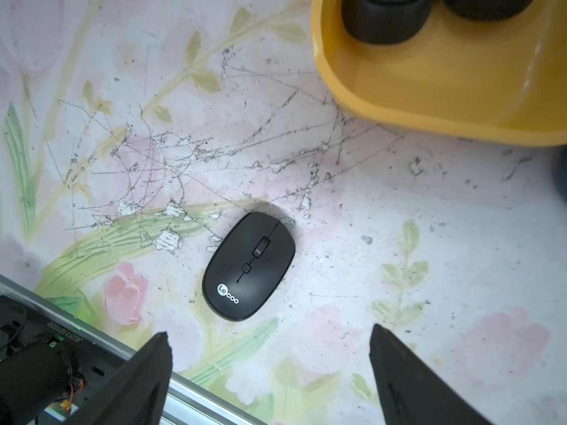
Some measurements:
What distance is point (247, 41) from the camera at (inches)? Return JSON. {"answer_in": 7.7}
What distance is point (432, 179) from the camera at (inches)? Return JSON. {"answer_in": 7.7}
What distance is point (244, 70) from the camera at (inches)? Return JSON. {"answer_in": 7.8}
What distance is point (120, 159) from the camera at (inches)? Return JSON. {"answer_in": 8.8}
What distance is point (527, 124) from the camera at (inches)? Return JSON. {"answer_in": 6.6}
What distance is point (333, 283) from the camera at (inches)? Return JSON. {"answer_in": 8.5}
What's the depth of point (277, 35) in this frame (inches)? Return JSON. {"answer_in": 7.6}
